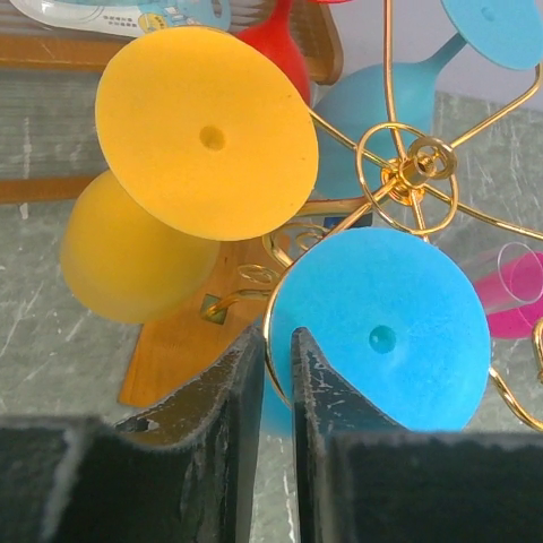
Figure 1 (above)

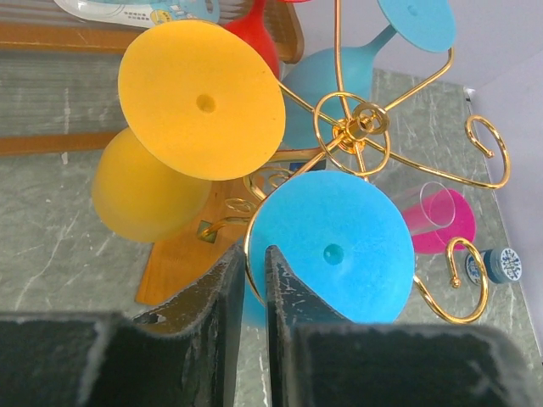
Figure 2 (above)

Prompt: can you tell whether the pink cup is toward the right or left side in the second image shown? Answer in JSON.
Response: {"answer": "right"}

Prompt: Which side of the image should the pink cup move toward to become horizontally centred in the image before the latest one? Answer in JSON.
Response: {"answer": "left"}

